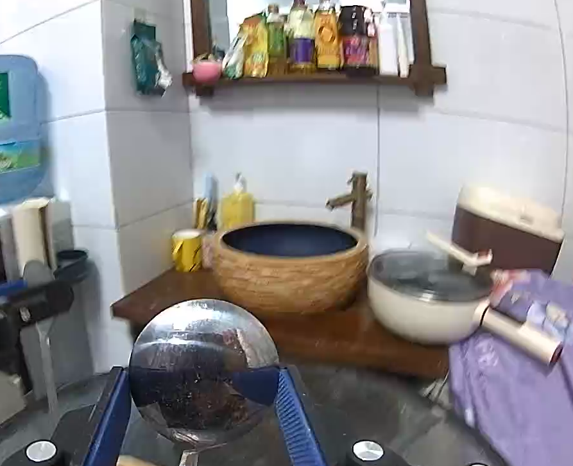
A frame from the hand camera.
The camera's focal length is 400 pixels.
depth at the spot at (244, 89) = 1.166 metres.
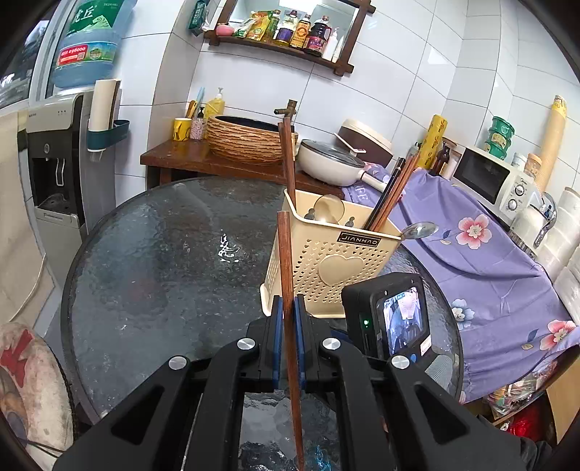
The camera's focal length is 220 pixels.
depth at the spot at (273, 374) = 0.068 metres.
